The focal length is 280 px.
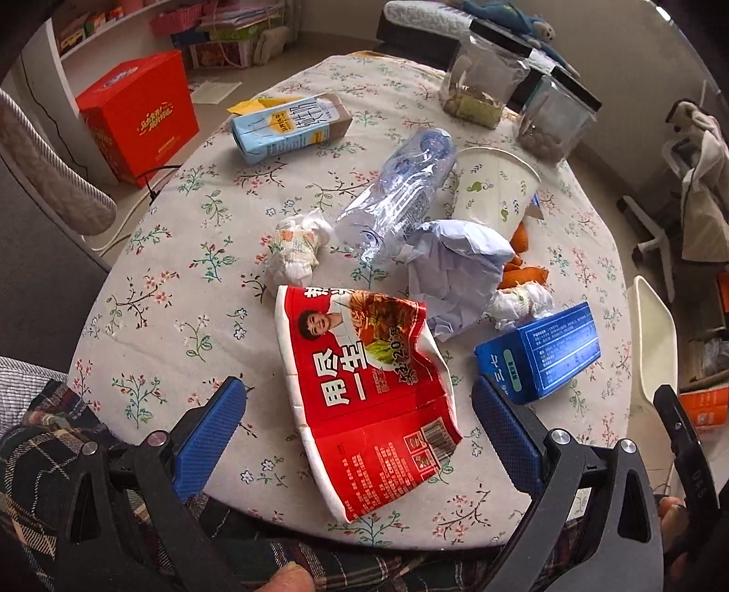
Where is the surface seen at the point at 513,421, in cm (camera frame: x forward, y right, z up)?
(7.8, 5.2, -4.0)

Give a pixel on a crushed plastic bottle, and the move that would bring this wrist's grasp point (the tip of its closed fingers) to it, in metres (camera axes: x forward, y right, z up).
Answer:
[400, 191], offset (0.056, 0.030, 0.112)

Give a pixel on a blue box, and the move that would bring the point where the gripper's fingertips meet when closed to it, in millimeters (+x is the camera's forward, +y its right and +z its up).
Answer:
(542, 355), offset (43, 136, -5)

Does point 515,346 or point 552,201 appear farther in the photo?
point 552,201

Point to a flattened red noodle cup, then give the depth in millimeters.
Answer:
(369, 396), 153 millimeters

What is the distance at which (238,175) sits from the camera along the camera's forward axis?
240mm

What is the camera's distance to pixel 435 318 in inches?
7.71

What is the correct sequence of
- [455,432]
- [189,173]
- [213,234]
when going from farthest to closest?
[189,173], [213,234], [455,432]

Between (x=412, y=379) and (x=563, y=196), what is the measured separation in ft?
1.254

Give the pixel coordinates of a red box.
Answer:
[137, 114]

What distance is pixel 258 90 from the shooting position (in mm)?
715

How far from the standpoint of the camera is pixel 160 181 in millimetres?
533

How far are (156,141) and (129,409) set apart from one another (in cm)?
67.4

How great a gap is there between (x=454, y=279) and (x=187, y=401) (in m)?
0.208

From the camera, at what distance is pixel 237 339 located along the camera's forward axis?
18.8cm

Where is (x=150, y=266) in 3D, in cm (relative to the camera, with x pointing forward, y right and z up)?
(19.5, -18.2, 3.1)

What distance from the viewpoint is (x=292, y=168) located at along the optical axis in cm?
25.3

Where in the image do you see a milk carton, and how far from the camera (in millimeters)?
(287,127), 232 millimeters

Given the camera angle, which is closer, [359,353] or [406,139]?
[359,353]

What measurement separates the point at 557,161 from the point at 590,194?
0.822 meters

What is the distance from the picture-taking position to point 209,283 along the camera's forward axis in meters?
0.199

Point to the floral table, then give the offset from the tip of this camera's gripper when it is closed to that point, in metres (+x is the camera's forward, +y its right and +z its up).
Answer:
(182, 319), offset (0.055, -0.135, 0.021)

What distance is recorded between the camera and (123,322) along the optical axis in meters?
0.174
